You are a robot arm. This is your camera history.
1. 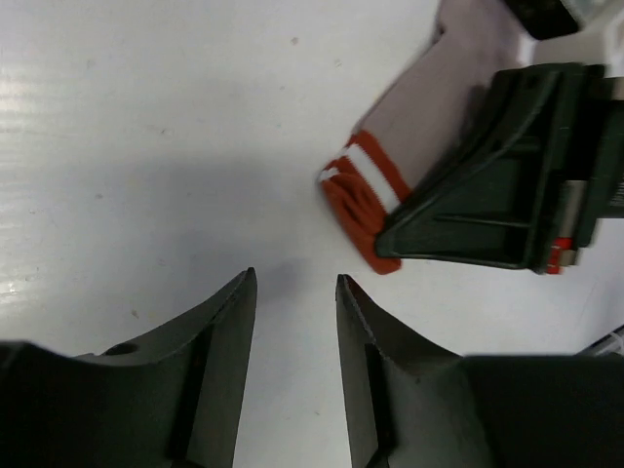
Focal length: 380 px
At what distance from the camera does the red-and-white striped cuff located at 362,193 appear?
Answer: 201 millimeters.
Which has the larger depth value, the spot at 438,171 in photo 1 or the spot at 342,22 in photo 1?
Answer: The spot at 438,171 in photo 1.
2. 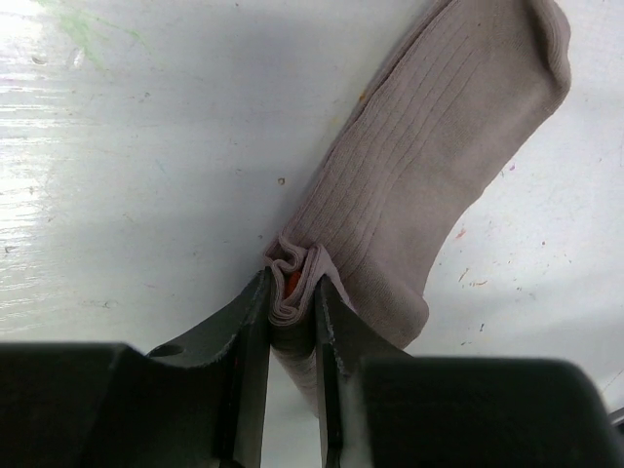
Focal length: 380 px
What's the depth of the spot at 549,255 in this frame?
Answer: 238 millimeters.
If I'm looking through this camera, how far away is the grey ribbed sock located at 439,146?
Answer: 162 millimeters.
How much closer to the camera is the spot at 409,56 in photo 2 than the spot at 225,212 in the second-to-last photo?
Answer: 34 millimeters.
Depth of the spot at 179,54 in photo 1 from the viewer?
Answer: 152 millimeters.
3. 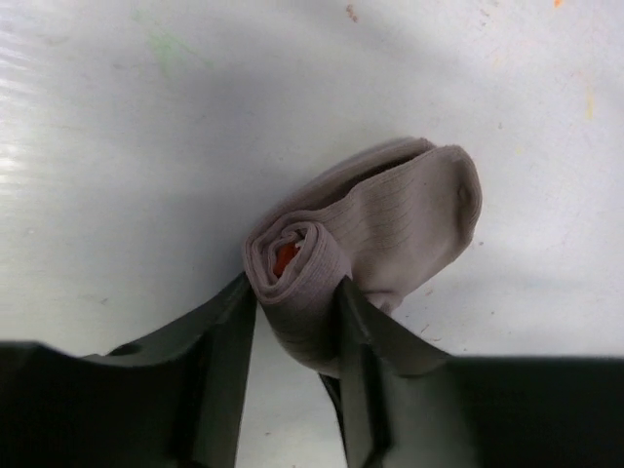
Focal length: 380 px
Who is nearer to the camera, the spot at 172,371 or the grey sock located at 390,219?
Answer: The spot at 172,371.
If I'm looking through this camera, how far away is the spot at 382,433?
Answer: 62 millimeters.
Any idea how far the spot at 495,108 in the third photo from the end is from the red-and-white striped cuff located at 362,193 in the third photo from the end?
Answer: 85 millimeters.
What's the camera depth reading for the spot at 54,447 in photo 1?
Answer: 39 millimeters.
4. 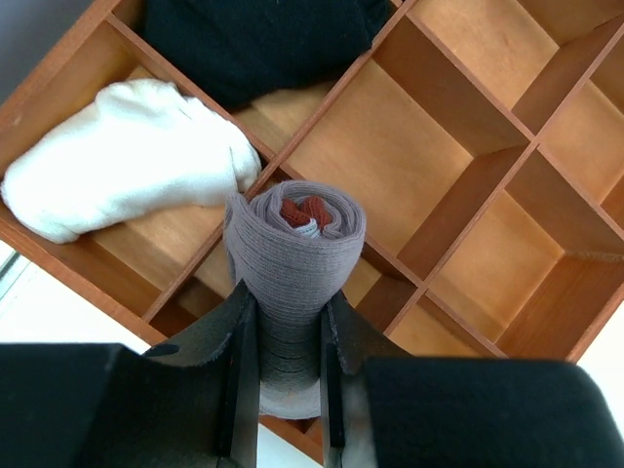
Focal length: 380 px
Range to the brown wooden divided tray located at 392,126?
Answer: 203 millimeters.
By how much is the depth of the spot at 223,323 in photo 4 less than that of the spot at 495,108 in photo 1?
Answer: 110 millimeters.
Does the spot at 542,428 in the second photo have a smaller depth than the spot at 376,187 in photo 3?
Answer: Yes.
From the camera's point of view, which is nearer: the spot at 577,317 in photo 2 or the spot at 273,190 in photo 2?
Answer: The spot at 273,190 in photo 2.
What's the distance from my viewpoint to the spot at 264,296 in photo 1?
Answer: 193 millimeters.
